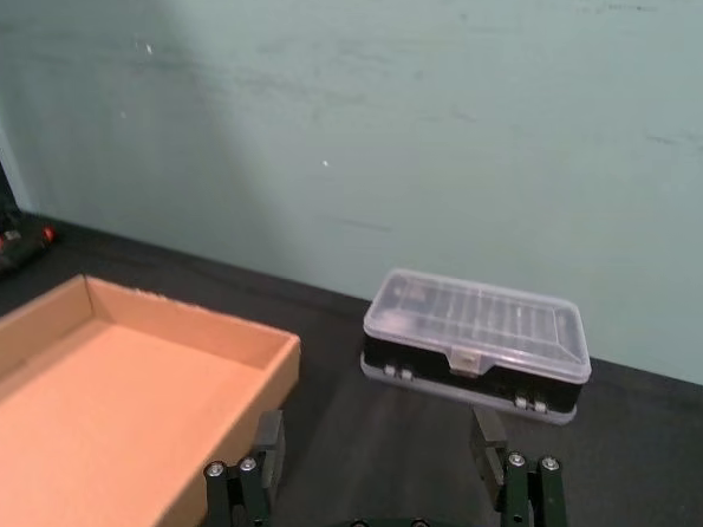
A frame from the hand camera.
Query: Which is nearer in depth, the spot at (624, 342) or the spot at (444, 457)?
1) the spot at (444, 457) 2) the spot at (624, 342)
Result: 1)
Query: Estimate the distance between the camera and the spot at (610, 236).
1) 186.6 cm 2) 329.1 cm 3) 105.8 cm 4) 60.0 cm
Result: 4)
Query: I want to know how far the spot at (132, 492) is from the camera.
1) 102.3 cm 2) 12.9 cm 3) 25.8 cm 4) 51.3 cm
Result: 3)
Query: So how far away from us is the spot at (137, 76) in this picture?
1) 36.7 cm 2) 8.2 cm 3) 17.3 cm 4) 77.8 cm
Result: 4)
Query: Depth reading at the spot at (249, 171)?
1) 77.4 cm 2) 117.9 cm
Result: 1)
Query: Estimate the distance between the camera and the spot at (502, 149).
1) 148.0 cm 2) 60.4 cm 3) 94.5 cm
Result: 2)
